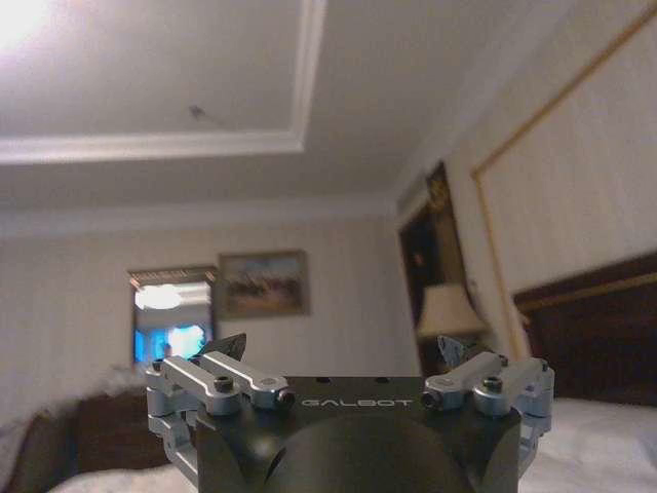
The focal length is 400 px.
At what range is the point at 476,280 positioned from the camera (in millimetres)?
2594

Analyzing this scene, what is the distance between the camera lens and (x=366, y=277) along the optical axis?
12.765ft

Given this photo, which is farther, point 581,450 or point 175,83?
point 175,83

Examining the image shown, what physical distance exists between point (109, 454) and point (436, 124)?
3.287 metres

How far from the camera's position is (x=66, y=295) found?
3.483 m

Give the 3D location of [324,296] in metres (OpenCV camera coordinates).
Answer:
(0.010, 0.441, 3.783)

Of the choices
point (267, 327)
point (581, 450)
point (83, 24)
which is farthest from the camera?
point (267, 327)

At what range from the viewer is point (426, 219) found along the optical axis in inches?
133.38

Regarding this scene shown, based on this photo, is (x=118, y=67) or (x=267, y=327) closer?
(x=118, y=67)

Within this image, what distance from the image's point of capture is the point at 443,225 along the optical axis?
9.734ft

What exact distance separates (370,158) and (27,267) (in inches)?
123.42

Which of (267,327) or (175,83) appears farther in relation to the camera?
(267,327)

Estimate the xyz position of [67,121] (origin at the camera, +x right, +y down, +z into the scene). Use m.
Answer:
(-1.665, -0.829, 2.579)

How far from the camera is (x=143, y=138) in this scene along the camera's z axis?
284.1 cm

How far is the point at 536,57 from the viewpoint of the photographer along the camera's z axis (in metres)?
1.916

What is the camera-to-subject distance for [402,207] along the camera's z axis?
3859 millimetres

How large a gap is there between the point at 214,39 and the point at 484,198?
1.781 metres

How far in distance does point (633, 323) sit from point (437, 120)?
187.4 centimetres

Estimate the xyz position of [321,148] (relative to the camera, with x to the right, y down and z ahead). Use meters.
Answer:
(-0.016, -0.773, 3.076)

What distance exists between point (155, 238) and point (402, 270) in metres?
2.369

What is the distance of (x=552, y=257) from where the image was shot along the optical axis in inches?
74.57

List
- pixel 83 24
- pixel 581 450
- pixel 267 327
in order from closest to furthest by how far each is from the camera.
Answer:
pixel 581 450
pixel 83 24
pixel 267 327

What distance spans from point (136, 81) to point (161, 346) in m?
2.151
